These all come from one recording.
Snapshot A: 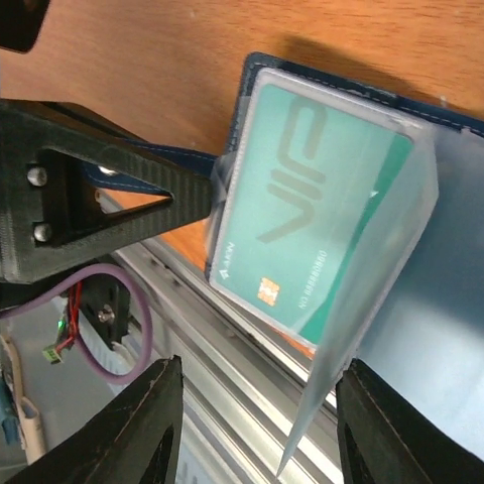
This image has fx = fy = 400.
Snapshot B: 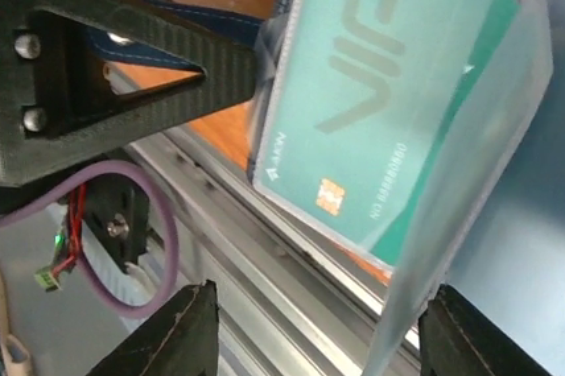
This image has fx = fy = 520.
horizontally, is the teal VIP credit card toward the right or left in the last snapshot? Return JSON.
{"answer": "right"}

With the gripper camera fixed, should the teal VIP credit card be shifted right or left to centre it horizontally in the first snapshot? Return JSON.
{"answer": "left"}

